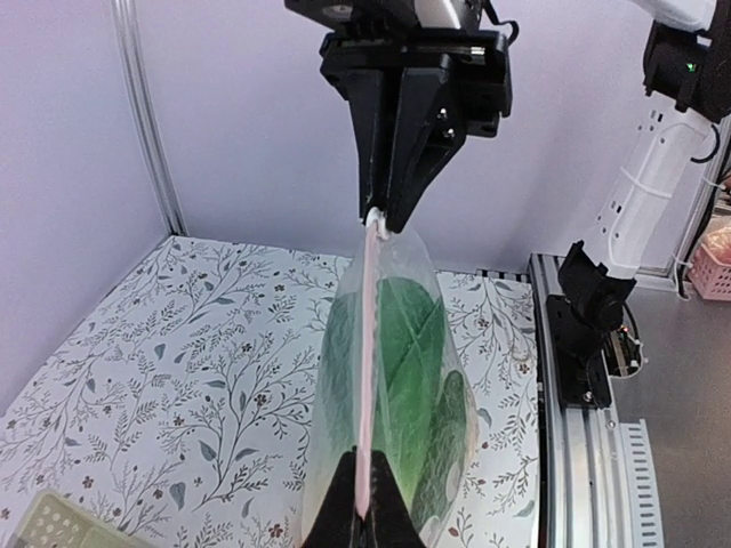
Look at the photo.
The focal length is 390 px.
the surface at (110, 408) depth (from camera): 16.3 inches
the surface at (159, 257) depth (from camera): 27.1 inches
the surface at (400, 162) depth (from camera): 7.0 inches
